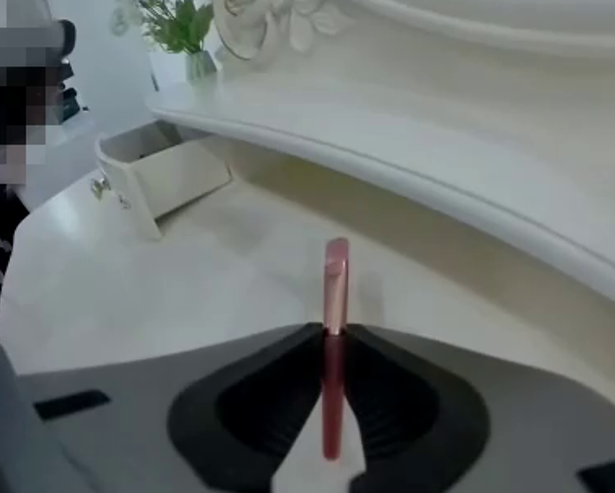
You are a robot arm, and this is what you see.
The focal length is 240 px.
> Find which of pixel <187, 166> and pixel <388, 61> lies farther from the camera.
Pixel <187, 166>
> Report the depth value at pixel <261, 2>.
181 millimetres
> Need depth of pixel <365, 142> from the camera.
115 millimetres
